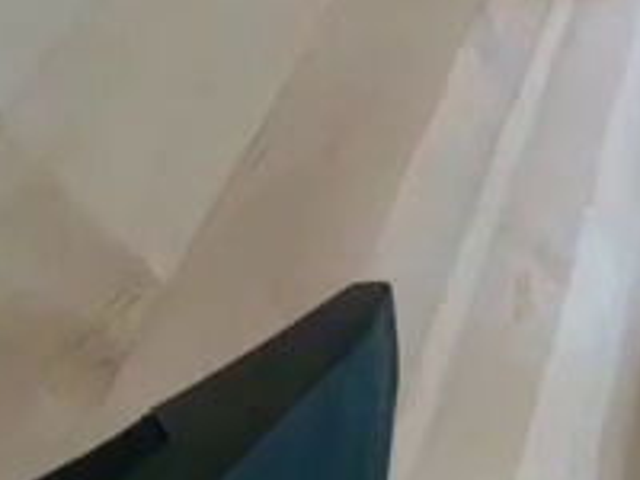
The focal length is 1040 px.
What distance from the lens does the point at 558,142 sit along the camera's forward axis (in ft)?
1.224

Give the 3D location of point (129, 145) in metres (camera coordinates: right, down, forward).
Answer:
(-0.036, -0.019, 0.219)

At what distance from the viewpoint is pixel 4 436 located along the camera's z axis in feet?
0.639

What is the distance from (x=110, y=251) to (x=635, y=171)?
0.274m

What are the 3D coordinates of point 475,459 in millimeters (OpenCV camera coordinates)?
(47, 65, 312)

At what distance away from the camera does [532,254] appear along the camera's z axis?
35.0 cm

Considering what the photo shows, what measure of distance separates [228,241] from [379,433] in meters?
0.142

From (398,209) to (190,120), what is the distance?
78 mm

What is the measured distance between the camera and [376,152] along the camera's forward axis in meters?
0.284

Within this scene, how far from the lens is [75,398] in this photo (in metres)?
0.206

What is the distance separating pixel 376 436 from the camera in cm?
9.9

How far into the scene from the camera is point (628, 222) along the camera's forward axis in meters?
0.417

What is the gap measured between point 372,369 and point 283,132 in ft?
0.536

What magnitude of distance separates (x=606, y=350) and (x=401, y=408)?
0.445 feet

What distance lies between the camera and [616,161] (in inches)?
16.20

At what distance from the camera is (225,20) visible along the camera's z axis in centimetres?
24.3

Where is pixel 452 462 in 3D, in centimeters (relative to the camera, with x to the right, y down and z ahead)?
(3.9, 6.3, 30.3)
